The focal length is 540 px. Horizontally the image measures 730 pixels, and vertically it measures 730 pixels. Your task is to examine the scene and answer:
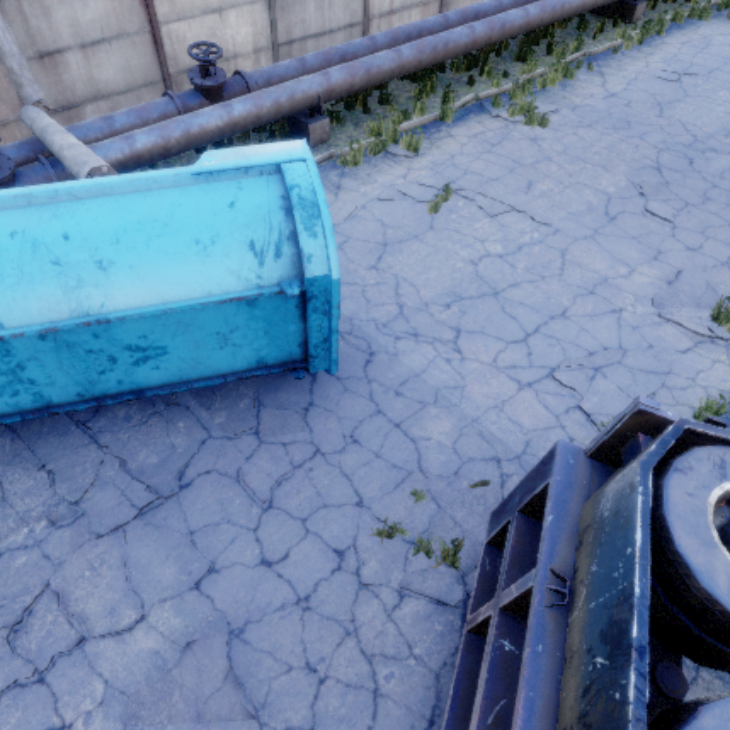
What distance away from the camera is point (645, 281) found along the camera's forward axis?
30.7 ft

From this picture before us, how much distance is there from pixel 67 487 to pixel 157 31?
993cm

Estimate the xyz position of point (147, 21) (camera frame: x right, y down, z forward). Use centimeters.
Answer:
(-445, -691, 1145)

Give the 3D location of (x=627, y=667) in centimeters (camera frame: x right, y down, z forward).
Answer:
(126, 147, 258)

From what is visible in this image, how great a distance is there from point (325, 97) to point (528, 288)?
20.0 ft

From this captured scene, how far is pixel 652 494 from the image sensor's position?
339 cm

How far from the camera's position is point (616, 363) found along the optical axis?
803 centimetres

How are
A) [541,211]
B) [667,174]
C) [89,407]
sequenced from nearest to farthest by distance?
[89,407], [541,211], [667,174]

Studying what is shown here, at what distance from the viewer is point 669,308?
29.2 feet

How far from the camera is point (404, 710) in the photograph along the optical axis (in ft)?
15.8

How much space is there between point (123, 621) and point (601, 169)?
1189 centimetres

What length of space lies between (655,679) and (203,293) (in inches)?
194

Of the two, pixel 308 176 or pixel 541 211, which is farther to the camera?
pixel 541 211

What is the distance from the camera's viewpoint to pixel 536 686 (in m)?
3.04

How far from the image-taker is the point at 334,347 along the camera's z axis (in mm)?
6640

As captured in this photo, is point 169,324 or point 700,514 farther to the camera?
point 169,324

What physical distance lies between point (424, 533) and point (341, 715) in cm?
205

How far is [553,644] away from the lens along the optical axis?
322cm

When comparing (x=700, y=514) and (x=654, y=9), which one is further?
(x=654, y=9)

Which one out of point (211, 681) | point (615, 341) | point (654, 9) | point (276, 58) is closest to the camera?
point (211, 681)

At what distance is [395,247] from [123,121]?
5534 millimetres

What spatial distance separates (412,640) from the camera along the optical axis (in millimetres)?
5262

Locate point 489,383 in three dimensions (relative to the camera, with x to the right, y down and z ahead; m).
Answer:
(1.71, 0.30, 7.68)
